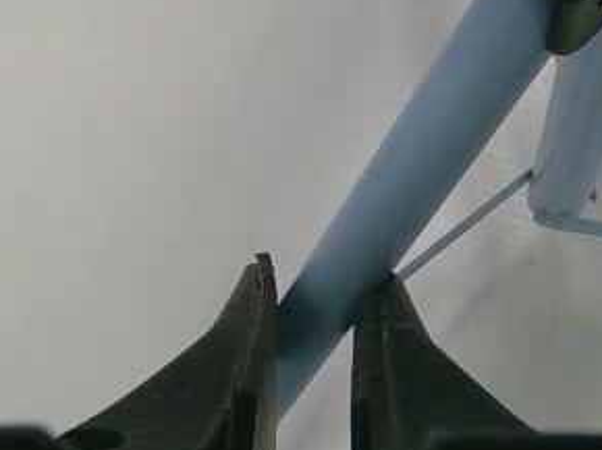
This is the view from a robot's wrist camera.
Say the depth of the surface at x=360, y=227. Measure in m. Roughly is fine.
0.13

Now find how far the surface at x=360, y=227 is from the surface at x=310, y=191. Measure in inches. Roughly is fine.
8

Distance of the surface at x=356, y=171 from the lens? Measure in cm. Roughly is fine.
33

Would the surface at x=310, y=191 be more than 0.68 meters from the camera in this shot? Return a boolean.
False

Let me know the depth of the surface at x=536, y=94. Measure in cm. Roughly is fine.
32

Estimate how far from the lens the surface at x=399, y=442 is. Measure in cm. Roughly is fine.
7

